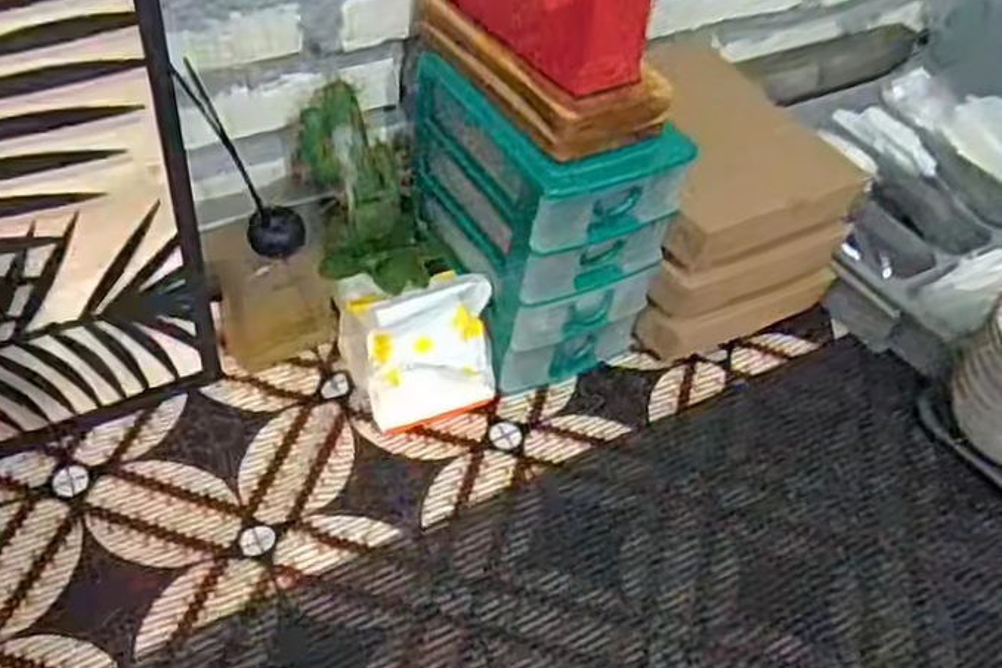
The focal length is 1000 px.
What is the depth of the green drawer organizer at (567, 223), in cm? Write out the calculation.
Endpoints: (408, 60), (622, 352)
Real size ≈ 29.8 cm
Apparent size = √((622 − 408)² + (352 − 60)²) = 362 px
Distance = focal length × real size / apparent size = 1000 × 29.8 / 362 = 82.3 cm
